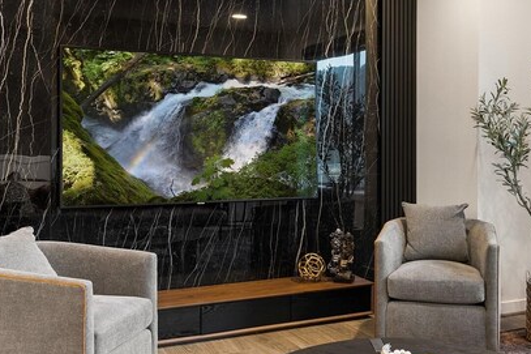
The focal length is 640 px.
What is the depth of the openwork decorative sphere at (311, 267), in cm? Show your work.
Edges: (297, 267), (326, 267)
Actual span ≈ 20.6 cm
Apparent span = 326 − 297 = 29 px
Depth = focal length × actual span ÷ apparent span = 640 × 20.6 ÷ 29 = 454.6 cm
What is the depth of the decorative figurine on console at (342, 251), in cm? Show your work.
Edges: (340, 228), (339, 281)
Actual span ≈ 37.8 cm
Apparent span = √((340 − 339)² + (281 − 228)²) = 53 px
Depth = focal length × actual span ÷ apparent span = 640 × 37.8 ÷ 53 = 456.5 cm
